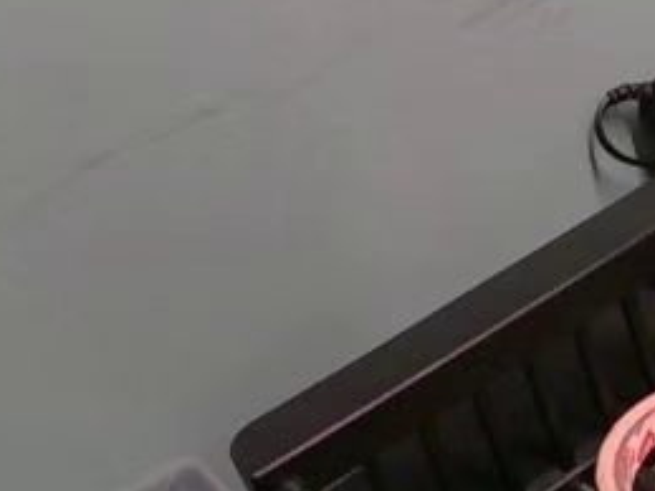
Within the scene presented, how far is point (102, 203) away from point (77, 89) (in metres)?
0.05

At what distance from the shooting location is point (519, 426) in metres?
0.42

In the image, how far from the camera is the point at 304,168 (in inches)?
17.48

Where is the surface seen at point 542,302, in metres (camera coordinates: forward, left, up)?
(0.398, -0.082, -0.021)

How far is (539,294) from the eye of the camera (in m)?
0.40

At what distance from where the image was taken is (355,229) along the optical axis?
46.6 centimetres

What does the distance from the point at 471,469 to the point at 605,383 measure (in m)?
0.07

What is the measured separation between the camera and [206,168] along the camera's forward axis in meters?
0.42

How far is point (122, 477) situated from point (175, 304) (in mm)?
84

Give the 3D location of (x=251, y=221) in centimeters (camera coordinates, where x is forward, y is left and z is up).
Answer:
(44.0, 3.4, 1.1)

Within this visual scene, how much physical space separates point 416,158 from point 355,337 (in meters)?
0.09

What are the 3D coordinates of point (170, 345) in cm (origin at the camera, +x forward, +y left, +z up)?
(44.5, 6.9, -4.3)

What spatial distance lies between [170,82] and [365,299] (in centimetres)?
14.3

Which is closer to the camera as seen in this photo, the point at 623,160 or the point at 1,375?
the point at 1,375

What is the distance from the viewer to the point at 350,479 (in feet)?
1.27

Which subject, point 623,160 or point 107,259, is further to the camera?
point 623,160

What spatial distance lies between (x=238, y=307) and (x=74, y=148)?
0.347 ft

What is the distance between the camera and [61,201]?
1.325ft

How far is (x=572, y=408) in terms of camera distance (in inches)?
16.68

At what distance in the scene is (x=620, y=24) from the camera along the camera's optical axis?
50.0 centimetres
